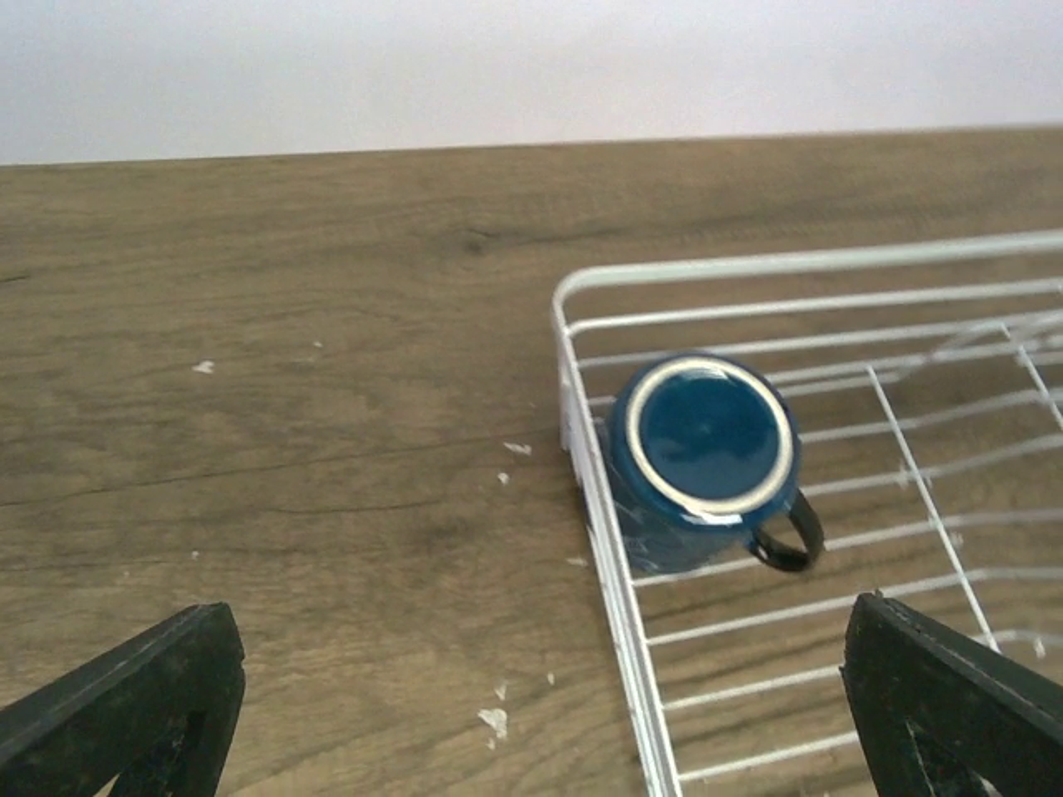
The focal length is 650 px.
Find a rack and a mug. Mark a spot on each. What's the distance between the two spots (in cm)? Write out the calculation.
Rack: pixel (914, 356), depth ≈ 43.1 cm
Mug: pixel (700, 444), depth ≈ 27.4 cm
Gap in the image plane ≈ 19.0 cm
Depth gap = 43.1 − 27.4 = 15.7 cm
Straight-line distance = √(gap in the image plane² + depth gap²) = √(19.0² + 15.7²) = 24.6 cm
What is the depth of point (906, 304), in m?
0.452
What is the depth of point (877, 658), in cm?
8.6
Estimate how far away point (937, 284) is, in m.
0.465
